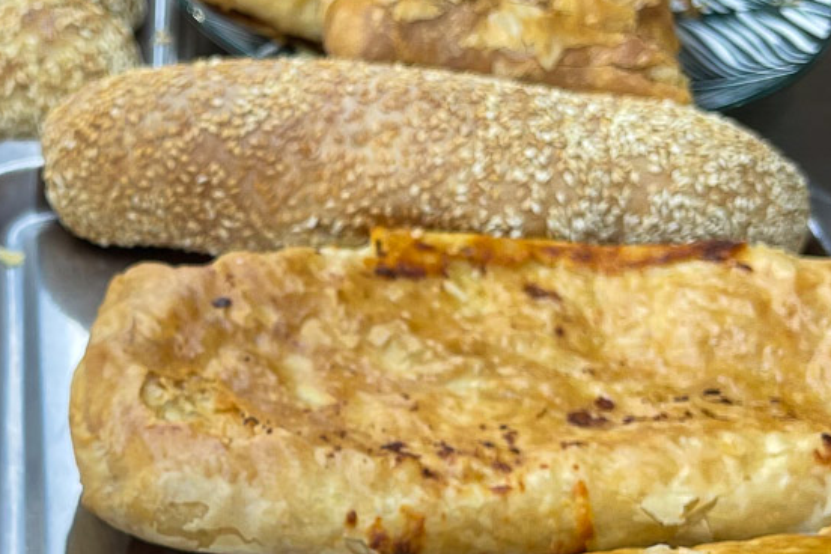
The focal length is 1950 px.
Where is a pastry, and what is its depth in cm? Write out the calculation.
Position in the image: (402, 161)
Edge pixels: (44, 148), (803, 175)
Span in the image = √((803 − 44)² + (175 − 148)²) = 759 px
Actual span ≈ 19.1 cm
Distance from the camera = focal length × actual span / span in the image = 1950 × 19.1 / 759 = 49.1 cm
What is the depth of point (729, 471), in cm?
41.2
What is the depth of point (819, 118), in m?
0.584
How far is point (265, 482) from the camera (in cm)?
41.0
